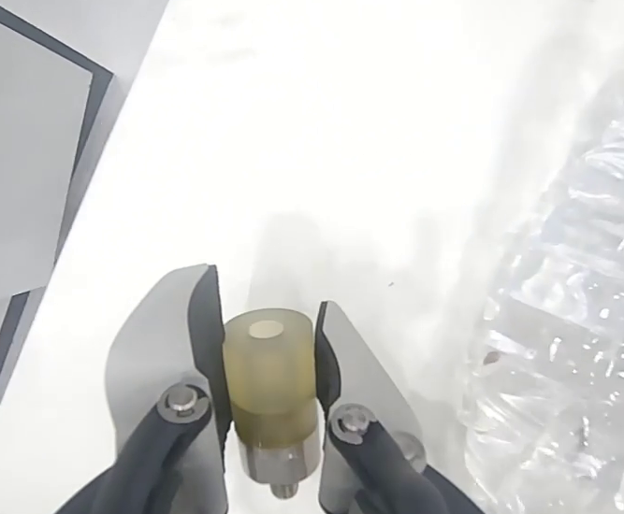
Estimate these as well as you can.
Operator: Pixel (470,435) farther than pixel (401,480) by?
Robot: 59 mm farther.
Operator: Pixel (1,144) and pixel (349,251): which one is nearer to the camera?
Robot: Pixel (349,251) is closer.
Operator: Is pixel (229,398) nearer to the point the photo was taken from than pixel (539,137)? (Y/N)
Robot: Y
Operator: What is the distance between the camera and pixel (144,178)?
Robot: Close to 149 mm.
